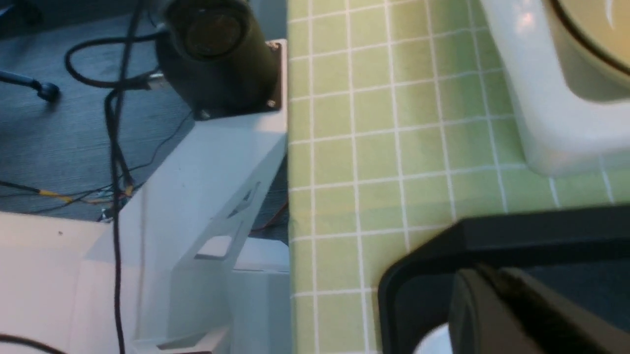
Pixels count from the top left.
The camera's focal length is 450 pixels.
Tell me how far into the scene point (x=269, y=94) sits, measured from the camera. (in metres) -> 0.451 metres
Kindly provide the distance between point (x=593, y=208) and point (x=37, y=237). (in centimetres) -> 57.0 centimetres
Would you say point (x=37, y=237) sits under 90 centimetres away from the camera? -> Yes
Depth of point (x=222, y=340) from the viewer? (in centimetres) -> 45.9 centimetres
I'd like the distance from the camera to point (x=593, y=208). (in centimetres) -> 32.0 centimetres
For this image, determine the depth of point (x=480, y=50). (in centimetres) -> 41.7 centimetres
